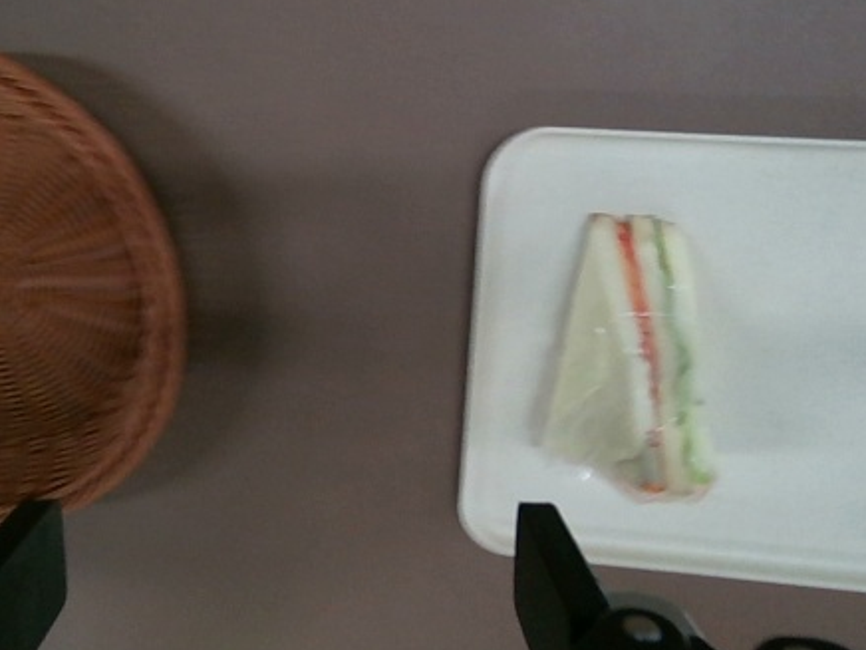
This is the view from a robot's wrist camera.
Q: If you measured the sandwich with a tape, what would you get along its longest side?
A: 14.4 cm.
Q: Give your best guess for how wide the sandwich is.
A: About 7.2 cm.
